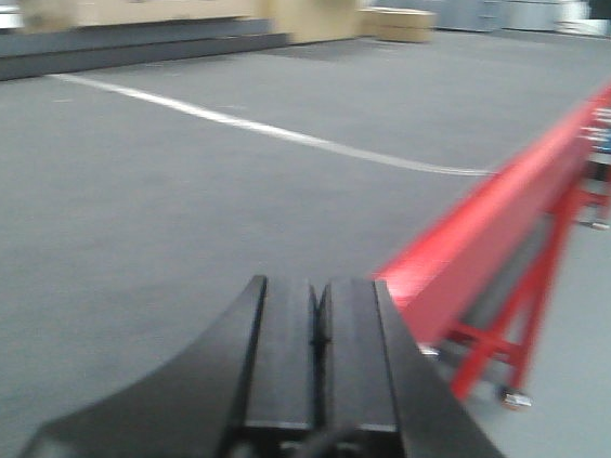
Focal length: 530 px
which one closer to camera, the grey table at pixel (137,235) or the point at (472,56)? The grey table at pixel (137,235)
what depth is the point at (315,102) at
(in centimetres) Approx. 91.6 cm
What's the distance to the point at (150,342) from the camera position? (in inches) Approx. 12.2 in
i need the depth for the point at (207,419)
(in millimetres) Approx. 72 mm
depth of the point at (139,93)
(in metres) Approx. 0.919 m
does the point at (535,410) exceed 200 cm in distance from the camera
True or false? False
